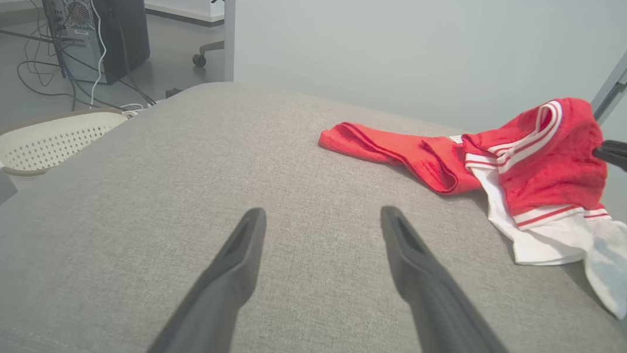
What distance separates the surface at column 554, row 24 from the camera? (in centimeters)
59.5 cm
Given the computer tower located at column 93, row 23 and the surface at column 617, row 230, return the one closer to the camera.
The surface at column 617, row 230
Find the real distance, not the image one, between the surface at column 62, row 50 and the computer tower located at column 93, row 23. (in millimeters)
215 mm
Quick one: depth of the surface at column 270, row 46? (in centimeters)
75.6 cm
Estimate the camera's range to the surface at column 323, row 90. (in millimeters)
789 mm
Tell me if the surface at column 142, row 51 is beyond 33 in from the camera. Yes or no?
Yes
